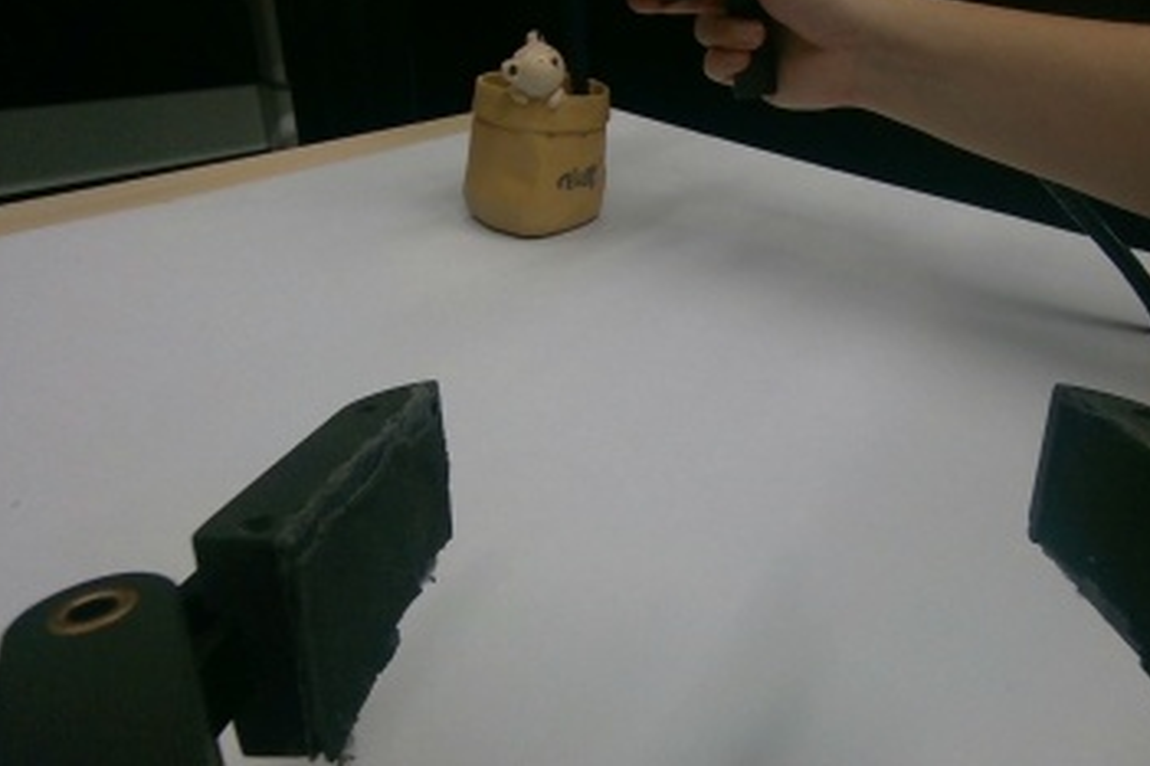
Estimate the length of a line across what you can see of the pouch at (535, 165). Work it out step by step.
True size ≈ 7.2 cm
Opposite edges: (529, 238), (541, 104)
Size in the image = √((541 − 529)² + (238 − 104)²) = 135 px
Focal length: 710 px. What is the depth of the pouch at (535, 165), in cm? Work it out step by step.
Distance = focal length × true size / size in the image = 710 × 7.2 / 135 = 37.9 cm
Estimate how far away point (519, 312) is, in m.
0.337
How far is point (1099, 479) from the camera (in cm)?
8.7
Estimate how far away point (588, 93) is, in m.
0.421
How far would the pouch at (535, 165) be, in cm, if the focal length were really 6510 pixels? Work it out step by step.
Distance = focal length × true size / size in the image = 6510 × 7.2 / 135 = 347.2 cm
